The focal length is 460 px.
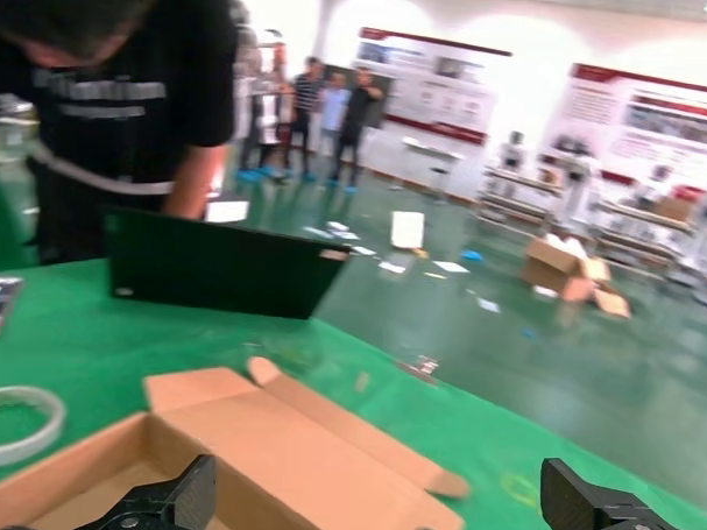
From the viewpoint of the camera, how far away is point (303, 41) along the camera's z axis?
5709 millimetres

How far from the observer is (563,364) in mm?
2748

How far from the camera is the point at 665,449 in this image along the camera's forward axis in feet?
6.98

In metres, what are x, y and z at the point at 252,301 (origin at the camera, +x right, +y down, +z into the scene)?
(-0.163, 0.058, 0.735)

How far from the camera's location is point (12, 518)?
322 millimetres

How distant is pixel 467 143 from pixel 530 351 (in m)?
3.50

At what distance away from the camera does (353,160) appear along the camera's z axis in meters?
5.42

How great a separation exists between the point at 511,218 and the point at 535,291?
1755 millimetres

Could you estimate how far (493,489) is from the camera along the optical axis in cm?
50.6

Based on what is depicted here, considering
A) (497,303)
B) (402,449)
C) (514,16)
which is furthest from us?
(514,16)

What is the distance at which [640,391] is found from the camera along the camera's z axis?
2.66 meters

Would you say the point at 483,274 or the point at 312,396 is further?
the point at 483,274

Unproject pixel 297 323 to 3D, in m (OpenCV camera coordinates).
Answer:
(-0.095, 0.099, 0.775)

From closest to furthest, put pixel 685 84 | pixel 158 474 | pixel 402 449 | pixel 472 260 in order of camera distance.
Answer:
1. pixel 158 474
2. pixel 402 449
3. pixel 472 260
4. pixel 685 84

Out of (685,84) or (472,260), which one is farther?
(685,84)

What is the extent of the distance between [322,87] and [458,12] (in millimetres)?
1933

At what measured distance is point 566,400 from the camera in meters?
2.33

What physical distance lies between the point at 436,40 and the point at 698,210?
140.05 inches

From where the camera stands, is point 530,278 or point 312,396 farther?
point 530,278

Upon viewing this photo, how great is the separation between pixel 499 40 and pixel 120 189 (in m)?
5.70

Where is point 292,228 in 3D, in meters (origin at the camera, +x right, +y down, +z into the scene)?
(-0.502, -0.298, 3.793)

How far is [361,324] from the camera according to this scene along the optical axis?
254.7 cm

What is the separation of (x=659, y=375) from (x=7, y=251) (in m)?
3.52
